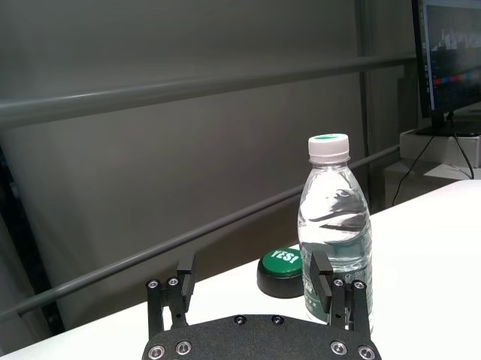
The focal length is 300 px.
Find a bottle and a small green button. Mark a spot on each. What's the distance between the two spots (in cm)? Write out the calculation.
Bottle: pixel (333, 217), depth: about 22.6 cm
Small green button: pixel (282, 262), depth: about 40.5 cm
Difference across the image: about 8.6 cm
Depth difference = 40.5 - 22.6 = 17.9 cm
Distance = sqrt(difference across the image^2 + depth difference^2) = sqrt(8.6^2 + 17.9^2) = 19.9 cm
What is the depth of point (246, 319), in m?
0.107
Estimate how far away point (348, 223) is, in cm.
22.6
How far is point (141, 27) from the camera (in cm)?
77.2
